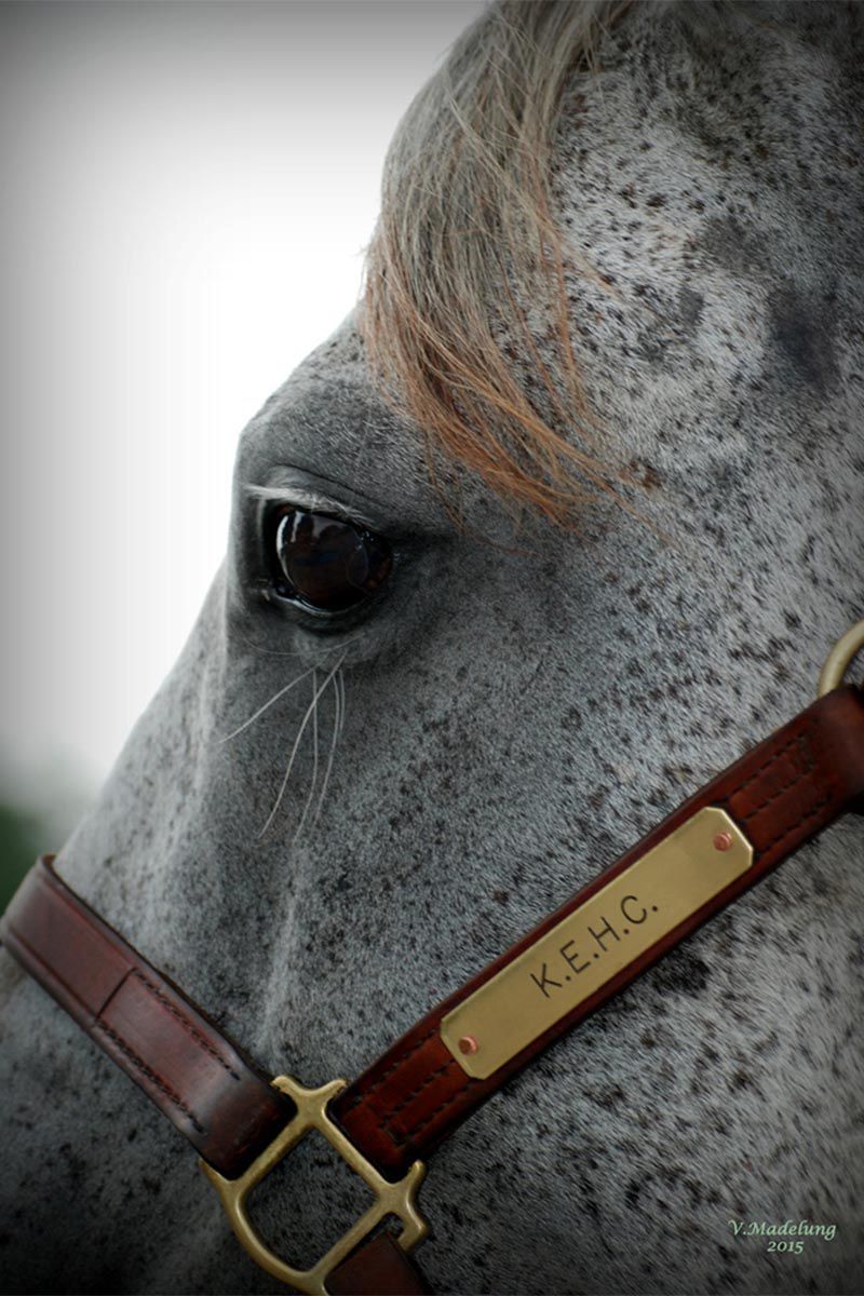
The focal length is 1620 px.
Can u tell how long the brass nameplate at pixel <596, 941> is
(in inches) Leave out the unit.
4.3

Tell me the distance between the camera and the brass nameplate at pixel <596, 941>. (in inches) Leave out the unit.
19.0

